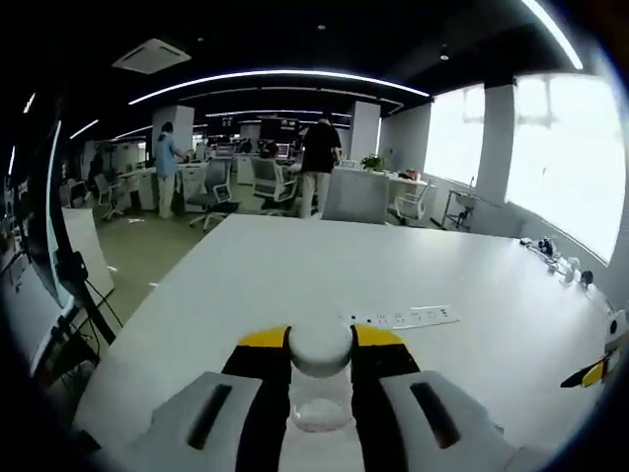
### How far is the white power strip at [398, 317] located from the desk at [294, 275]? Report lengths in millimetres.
275 mm

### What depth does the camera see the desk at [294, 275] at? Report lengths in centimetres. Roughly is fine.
53 cm

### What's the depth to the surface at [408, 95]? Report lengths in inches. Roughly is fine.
149 in

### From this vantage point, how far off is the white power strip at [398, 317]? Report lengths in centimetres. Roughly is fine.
40 cm

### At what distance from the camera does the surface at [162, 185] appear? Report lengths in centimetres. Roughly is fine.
258 cm

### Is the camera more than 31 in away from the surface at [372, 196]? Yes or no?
yes

